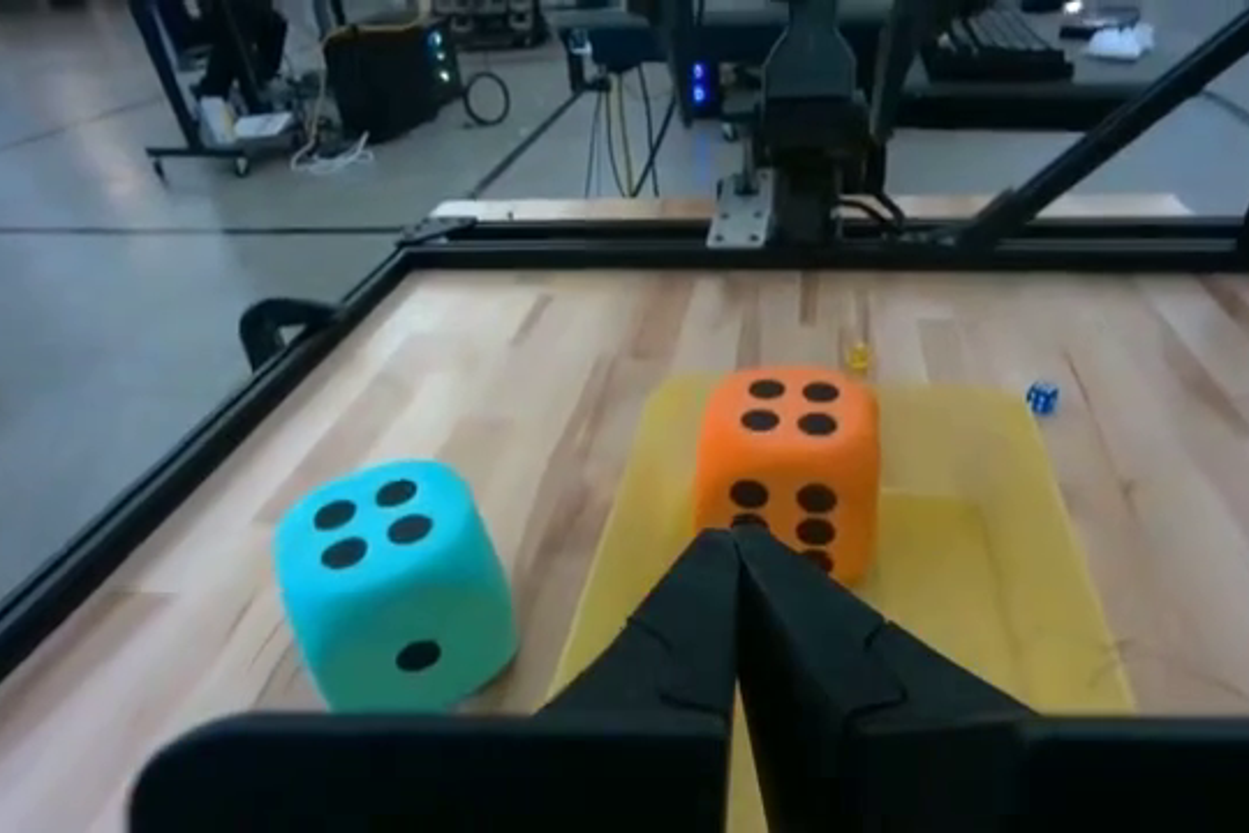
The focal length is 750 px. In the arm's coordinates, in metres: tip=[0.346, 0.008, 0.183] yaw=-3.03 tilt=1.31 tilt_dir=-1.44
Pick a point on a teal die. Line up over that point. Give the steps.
Teal die: pixel (394, 588)
Spot straight below the gripper: below the picture
Gap right in the picture ≈ -0.121 m
Gap up in the picture ≈ 0.115 m
Picture right, in the arm's axes = (cos(yaw), sin(yaw)) = (cos(-3.03), sin(-3.03)) = (-0.994, -0.111)
Picture up, in the arm's axes = (-sin(yaw), cos(yaw)) = (0.111, -0.994)
Move = gap right × picture right + gap up × picture up = -0.121 × (-0.994, -0.111) + 0.115 × (0.111, -0.994) = (0.133, -0.101) m
Goal = tip + move = (0.346, 0.008) + (0.133, -0.101) = (0.479, -0.093) m
Length of the move = √(0.133² + (-0.101)²) = 0.167 m
Already lined up (within 0.02 m)? 0.167 ≥ 0.02, so no
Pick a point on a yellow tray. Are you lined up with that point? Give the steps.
Yellow tray: pixel (979, 581)
Spot straight below the gripper: below the picture
Gap right in the picture ≈ 0.126 m
Gap up in the picture ≈ 0.173 m
Picture right, in the arm's axes = (cos(yaw), sin(yaw)) = (cos(-3.03), sin(-3.03)) = (-0.994, -0.111)
Picture up, in the arm's axes = (-sin(yaw), cos(yaw)) = (0.111, -0.994)
Move = gap right × picture right + gap up × picture up = 0.126 × (-0.994, -0.111) + 0.173 × (0.111, -0.994) = (-0.106, -0.186) m
Goal = tip + move = (0.346, 0.008) + (-0.106, -0.186) = (0.240, -0.178) m
Length of the move = √((-0.106)² + (-0.186)²) = 0.214 m
Lined up (within 0.02 m)? 0.214 ≥ 0.02, so no
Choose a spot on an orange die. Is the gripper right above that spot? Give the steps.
Orange die: pixel (789, 424)
Spot straight below the gripper: below the picture
Gap right in the picture ≈ 0.036 m
Gap up in the picture ≈ 0.194 m
Picture right, in the arm's axes = (cos(yaw), sin(yaw)) = (cos(-3.03), sin(-3.03)) = (-0.994, -0.111)
Picture up, in the arm's axes = (-sin(yaw), cos(yaw)) = (0.111, -0.994)
Move = gap right × picture right + gap up × picture up = 0.036 × (-0.994, -0.111) + 0.194 × (0.111, -0.994) = (-0.014, -0.197) m
Goal = tip + move = (0.346, 0.008) + (-0.014, -0.197) = (0.332, -0.189) m
Length of the move = √((-0.014)² + (-0.197)²) = 0.197 m
Lined up (within 0.02 m)? 0.197 ≥ 0.02, so no
